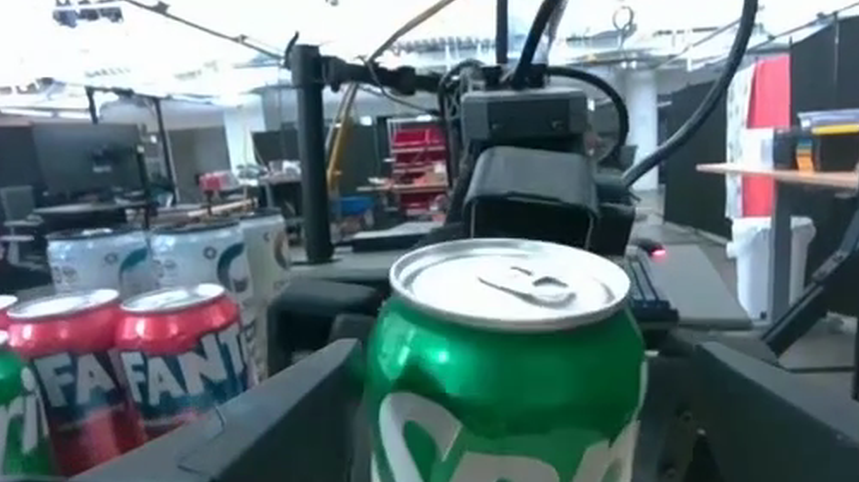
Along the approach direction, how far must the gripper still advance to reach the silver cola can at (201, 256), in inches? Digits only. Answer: 9.2
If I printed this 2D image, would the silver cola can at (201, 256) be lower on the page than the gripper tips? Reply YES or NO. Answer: NO
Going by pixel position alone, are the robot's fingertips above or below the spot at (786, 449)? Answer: above
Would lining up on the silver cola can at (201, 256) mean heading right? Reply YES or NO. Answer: NO
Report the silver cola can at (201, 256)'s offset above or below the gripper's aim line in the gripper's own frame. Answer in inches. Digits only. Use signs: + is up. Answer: -2.2
